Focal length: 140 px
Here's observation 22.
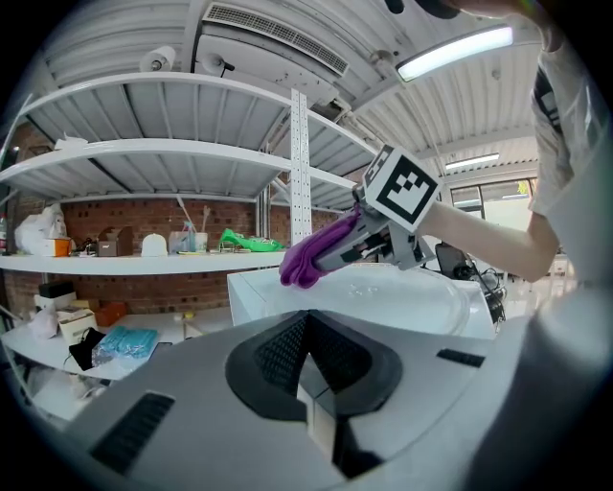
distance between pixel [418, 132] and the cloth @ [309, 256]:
319.7 centimeters
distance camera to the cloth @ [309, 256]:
21.3 centimeters
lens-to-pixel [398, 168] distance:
11.4 centimeters
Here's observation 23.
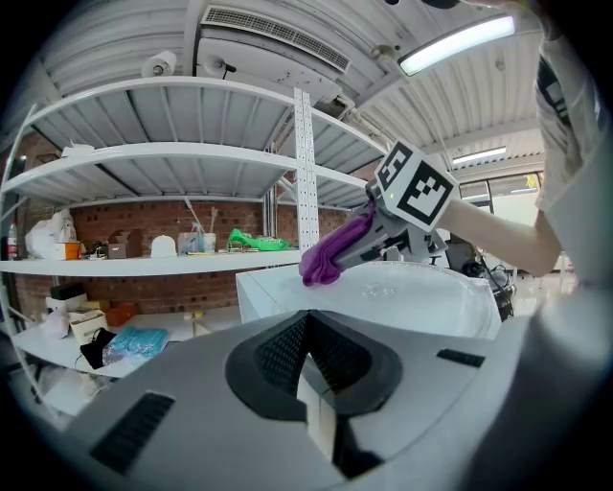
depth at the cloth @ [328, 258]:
21.7 centimeters
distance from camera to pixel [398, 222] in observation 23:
14.6 centimeters
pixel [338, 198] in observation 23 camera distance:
128.0 centimeters
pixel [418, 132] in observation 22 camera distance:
180.3 centimeters
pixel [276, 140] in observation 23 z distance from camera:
112.3 centimeters
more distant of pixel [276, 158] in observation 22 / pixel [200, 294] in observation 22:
Pixel [200, 294] in observation 22
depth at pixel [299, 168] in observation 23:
62.8 centimeters
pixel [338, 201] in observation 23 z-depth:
138.0 centimeters
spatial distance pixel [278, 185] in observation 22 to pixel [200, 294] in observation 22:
98.1 centimeters
